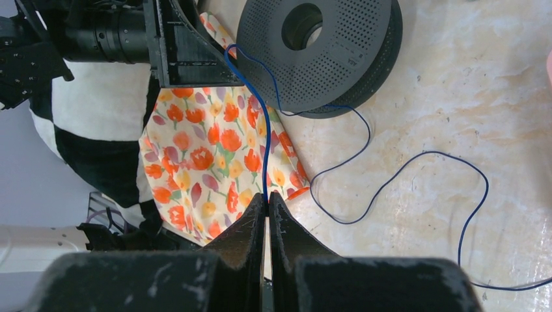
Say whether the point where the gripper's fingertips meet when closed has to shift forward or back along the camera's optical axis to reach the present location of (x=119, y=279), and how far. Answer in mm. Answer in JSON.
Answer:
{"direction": "back", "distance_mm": 118}

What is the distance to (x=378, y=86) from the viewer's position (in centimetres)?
33.1

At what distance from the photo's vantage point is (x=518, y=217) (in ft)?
0.866

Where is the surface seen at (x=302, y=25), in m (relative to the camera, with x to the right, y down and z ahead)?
(0.033, -0.168, 0.354)

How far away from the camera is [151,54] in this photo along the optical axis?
29.3 centimetres

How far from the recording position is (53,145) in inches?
20.77

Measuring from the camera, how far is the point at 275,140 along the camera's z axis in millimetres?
401

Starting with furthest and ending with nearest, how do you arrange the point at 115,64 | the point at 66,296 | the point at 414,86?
the point at 115,64, the point at 414,86, the point at 66,296

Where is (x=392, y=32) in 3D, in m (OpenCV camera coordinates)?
(0.121, -0.131, 0.291)

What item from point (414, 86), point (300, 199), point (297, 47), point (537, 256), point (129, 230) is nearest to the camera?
point (537, 256)

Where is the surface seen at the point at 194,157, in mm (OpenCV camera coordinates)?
(-135, -1, 464)

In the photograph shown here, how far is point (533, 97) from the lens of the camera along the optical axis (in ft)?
0.851

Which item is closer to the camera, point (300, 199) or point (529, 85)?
point (529, 85)

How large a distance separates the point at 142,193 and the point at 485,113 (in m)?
0.573

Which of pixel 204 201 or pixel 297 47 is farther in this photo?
pixel 204 201

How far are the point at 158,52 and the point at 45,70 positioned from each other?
11.7 centimetres

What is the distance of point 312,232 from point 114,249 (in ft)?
1.199

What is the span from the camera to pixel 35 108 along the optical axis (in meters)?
0.495

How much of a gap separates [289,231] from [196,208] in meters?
0.394

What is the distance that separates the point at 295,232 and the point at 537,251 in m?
0.293

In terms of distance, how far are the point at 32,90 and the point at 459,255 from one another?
0.470 metres

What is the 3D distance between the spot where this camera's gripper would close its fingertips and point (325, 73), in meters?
0.204

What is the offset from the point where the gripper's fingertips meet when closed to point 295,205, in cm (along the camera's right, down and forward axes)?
(3.1, 4.8, 25.5)

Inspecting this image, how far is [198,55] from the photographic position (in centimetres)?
29.1

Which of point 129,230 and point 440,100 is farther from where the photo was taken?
point 129,230

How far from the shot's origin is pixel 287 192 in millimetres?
375

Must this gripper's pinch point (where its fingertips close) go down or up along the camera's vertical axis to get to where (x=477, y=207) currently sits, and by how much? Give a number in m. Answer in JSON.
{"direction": "down", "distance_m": 0.029}
